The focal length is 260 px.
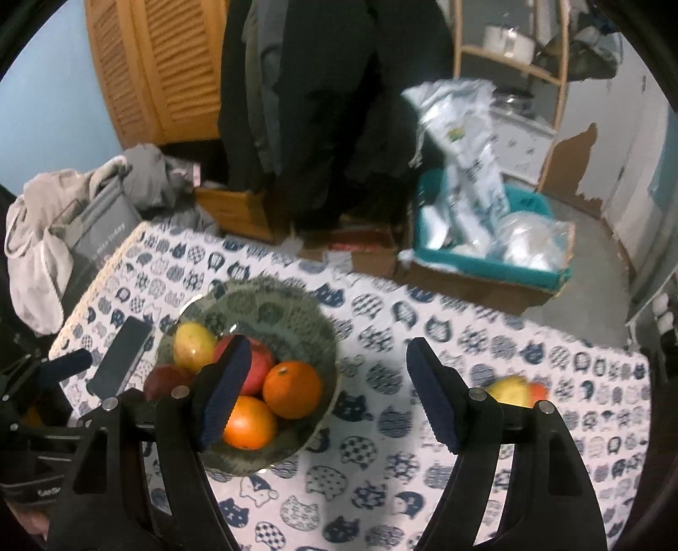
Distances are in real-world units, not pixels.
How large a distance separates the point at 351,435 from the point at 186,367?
0.200 metres

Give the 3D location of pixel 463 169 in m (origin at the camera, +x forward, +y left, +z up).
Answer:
(0.393, -0.241, 0.185)

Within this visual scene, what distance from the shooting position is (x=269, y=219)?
0.842 meters

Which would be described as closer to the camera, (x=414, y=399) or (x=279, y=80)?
(x=414, y=399)

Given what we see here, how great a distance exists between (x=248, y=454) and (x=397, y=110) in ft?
1.902

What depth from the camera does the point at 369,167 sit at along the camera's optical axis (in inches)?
21.40

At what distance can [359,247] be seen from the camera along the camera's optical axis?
0.740 metres

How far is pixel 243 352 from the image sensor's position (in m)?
0.106

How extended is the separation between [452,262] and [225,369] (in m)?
0.433

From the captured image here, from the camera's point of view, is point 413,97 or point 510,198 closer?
point 413,97

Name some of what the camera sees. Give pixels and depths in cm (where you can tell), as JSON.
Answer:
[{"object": "bowl", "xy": [271, 305], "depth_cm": 36.2}, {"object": "red apple", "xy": [254, 369]}]

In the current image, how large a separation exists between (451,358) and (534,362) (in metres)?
0.134

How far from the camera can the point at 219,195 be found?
2.736ft

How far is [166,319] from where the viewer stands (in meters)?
0.369

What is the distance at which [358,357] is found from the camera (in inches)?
11.14

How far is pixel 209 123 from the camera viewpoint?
60.6cm

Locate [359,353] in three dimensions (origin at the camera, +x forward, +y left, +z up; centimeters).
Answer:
(28.6, -3.7, -9.0)

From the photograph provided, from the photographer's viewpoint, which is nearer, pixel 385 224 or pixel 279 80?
pixel 279 80
